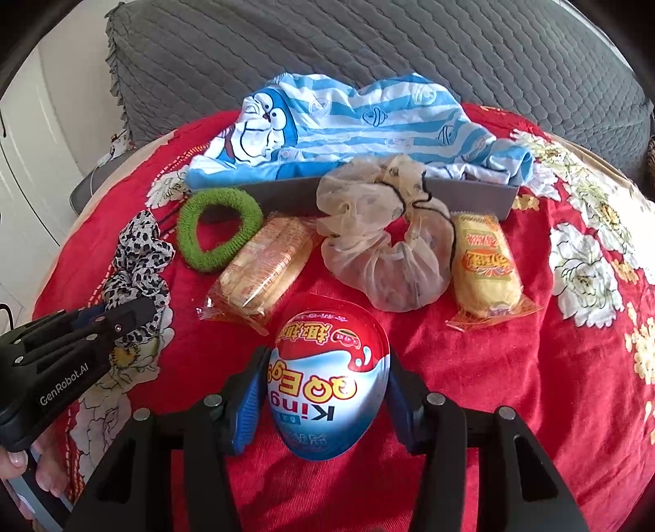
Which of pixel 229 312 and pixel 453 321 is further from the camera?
pixel 229 312

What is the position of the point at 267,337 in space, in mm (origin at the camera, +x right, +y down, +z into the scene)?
(-36, 32, 150)

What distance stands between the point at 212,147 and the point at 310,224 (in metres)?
0.168

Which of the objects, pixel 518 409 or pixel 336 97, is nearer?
pixel 518 409

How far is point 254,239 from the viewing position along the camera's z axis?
0.173 meters

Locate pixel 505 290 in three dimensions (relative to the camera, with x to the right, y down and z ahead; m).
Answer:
(0.101, 0.002, 0.115)

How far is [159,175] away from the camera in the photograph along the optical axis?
0.939ft

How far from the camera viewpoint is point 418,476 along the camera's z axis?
0.086m

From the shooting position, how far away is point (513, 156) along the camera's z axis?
134mm

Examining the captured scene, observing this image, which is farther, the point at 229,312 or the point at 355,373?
the point at 229,312

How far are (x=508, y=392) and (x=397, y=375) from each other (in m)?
0.078

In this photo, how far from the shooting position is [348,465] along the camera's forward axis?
10.0 centimetres

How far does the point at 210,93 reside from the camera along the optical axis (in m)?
0.459

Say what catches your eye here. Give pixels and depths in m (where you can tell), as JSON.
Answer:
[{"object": "low grey tray", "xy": [471, 192], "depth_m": 0.164}, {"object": "grey quilted cushion", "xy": [369, 49]}, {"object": "blue striped cartoon cloth", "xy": [348, 131], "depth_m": 0.300}, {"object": "green scrunchie", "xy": [217, 233], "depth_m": 0.212}, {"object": "sheer beige scrunchie", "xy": [381, 246], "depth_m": 0.141}]

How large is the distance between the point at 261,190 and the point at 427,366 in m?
0.178

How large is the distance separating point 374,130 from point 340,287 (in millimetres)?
264

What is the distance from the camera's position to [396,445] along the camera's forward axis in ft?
0.334

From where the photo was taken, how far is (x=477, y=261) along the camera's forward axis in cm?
12.8
